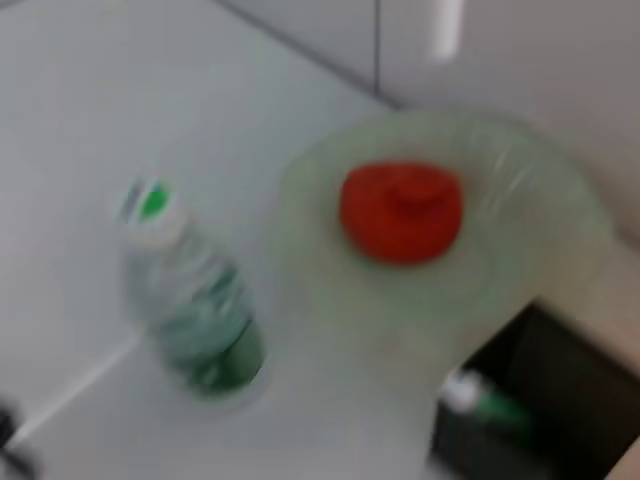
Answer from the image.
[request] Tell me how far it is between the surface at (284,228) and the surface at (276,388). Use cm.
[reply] 10.9 centimetres
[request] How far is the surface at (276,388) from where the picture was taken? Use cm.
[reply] 38.6 centimetres
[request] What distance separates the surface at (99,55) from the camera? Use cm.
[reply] 62.1 centimetres
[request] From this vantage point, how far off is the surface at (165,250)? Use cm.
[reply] 26.3 centimetres
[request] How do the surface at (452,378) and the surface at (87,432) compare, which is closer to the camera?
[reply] the surface at (452,378)
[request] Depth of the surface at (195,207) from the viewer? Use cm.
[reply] 48.5 centimetres
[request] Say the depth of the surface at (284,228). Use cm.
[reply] 42.3 centimetres
